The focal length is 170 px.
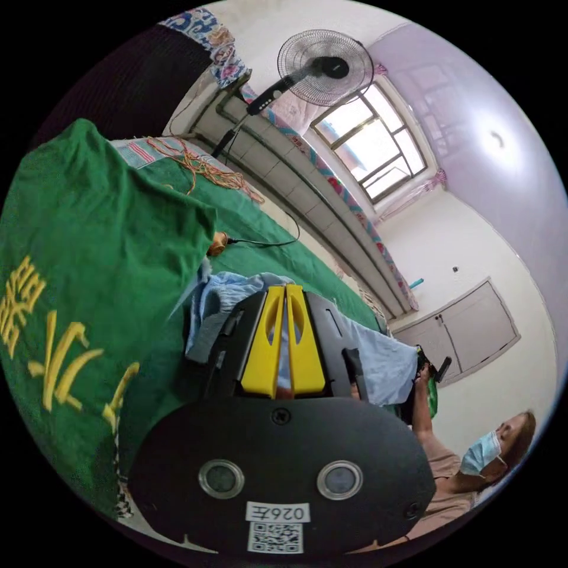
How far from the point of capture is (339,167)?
2.704m

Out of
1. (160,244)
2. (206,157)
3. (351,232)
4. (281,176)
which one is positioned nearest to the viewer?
(160,244)

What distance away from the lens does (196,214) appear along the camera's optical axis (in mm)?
168

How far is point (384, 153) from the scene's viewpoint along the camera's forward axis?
96.72 inches

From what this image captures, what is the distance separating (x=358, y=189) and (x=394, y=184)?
0.965 m

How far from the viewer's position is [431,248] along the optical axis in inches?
100.24

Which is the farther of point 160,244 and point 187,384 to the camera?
point 187,384

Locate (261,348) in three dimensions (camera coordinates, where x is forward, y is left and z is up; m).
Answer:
(0.077, 0.012, -0.028)

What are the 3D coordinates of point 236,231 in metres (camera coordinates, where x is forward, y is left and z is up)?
(0.493, 0.158, 0.182)

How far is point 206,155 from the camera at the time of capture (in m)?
0.584

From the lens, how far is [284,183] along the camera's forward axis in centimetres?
118.0

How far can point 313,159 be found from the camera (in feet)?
3.372

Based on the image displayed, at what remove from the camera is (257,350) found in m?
0.076

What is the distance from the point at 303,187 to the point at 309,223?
0.333 meters

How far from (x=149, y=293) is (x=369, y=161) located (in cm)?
416.6

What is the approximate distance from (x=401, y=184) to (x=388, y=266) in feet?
9.132

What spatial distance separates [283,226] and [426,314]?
9.738 ft

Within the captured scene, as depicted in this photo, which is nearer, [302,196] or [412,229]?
[302,196]

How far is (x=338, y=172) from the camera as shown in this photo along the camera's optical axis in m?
2.688

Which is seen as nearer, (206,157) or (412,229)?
(206,157)

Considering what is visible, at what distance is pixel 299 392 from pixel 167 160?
2.212 feet

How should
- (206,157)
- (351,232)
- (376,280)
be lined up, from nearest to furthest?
(206,157), (351,232), (376,280)

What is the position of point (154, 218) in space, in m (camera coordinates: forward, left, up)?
(0.137, 0.143, 0.077)
